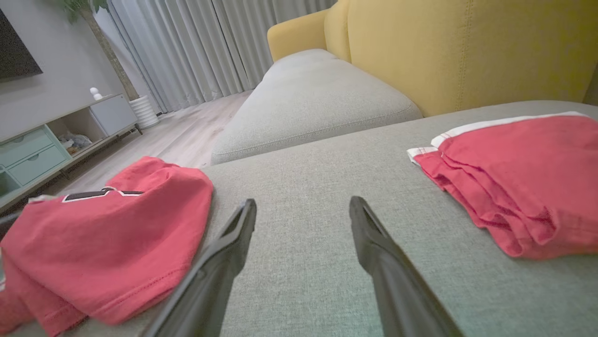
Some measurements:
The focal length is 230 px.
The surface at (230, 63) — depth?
~3262 mm
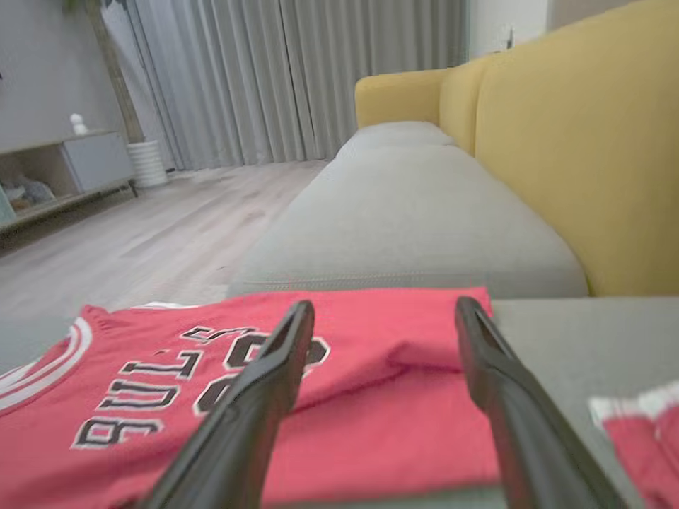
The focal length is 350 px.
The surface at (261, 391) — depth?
~77 mm
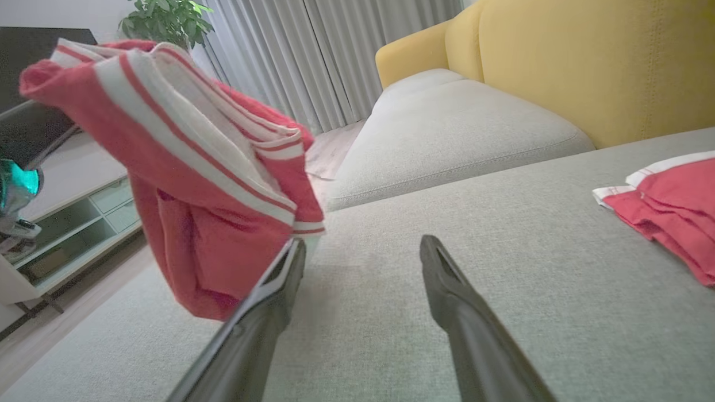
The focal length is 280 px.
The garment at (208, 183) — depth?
~158 mm
